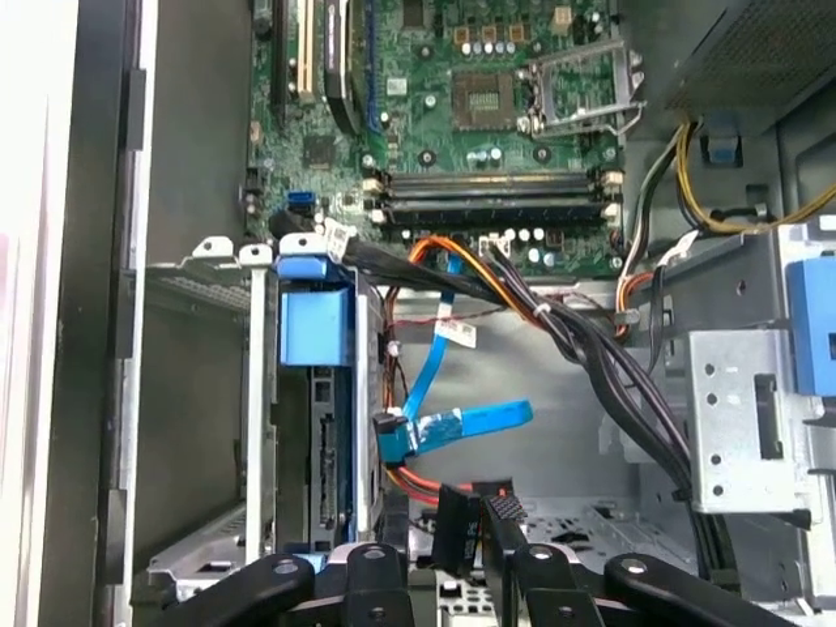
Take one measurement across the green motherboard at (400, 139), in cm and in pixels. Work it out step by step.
Physical size ≈ 24.1 cm
Edges: (250, 139), (617, 139)
Size in pixels = 617 − 250 = 367 px
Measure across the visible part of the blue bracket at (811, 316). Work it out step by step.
Physical size ≈ 4.5 cm
Edges: (811, 259), (811, 395)
Size in pixels = 395 − 259 = 136 px
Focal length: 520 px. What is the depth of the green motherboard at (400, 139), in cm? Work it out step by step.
Distance from the camera = focal length × physical size ÷ size in pixels = 520 × 24.1 ÷ 367 = 34.1 cm
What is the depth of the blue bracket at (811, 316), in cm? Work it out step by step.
Distance from the camera = focal length × physical size ÷ size in pixels = 520 × 4.5 ÷ 136 = 17.2 cm
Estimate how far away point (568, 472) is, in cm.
33.2
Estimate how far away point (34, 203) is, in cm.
37.1
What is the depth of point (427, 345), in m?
0.341
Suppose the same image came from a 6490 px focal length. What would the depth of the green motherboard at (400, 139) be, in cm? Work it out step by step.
Distance from the camera = focal length × physical size ÷ size in pixels = 6490 × 24.1 ÷ 367 = 426.2 cm
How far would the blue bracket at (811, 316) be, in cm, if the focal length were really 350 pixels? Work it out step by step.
Distance from the camera = focal length × physical size ÷ size in pixels = 350 × 4.5 ÷ 136 = 11.6 cm
